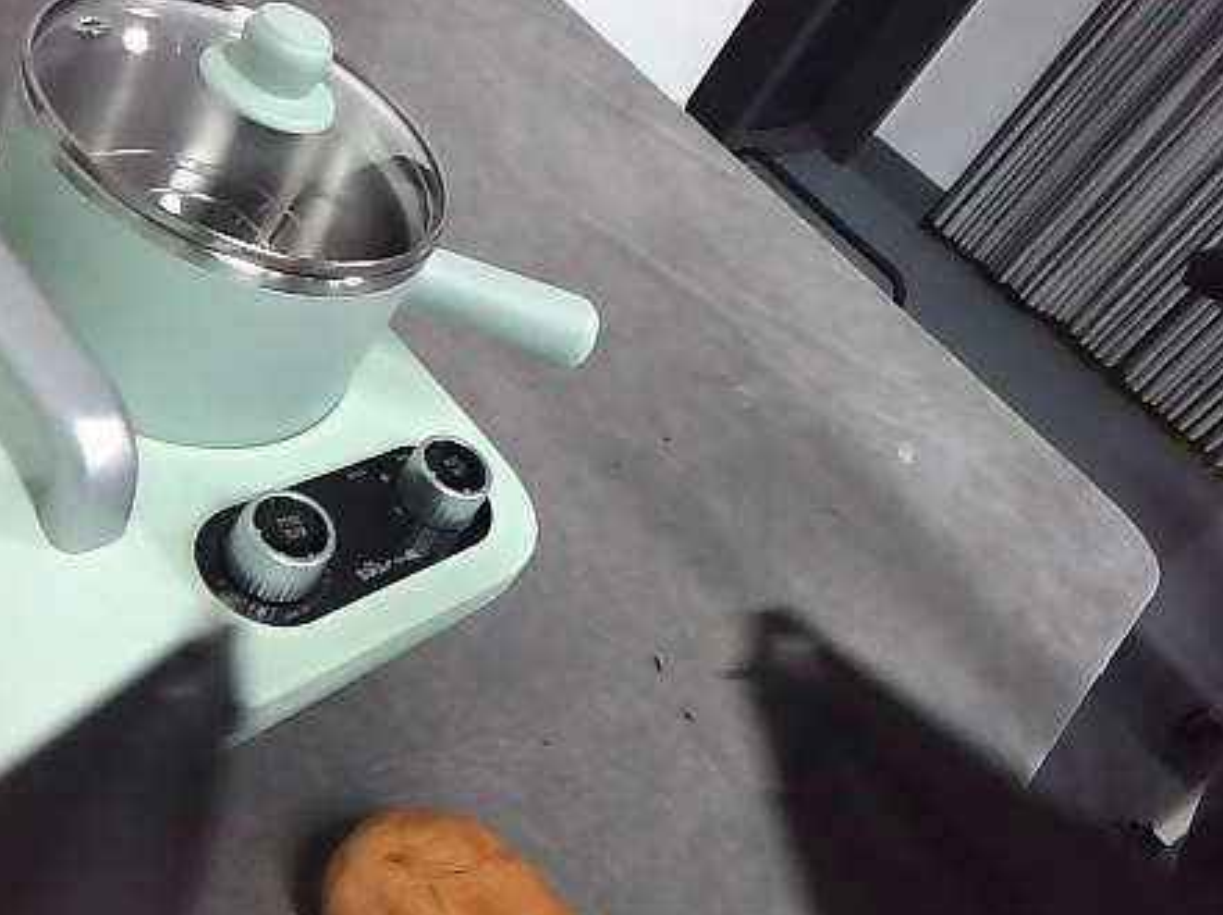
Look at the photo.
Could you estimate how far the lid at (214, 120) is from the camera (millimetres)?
approximately 432 mm

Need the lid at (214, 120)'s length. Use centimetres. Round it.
approximately 15 cm

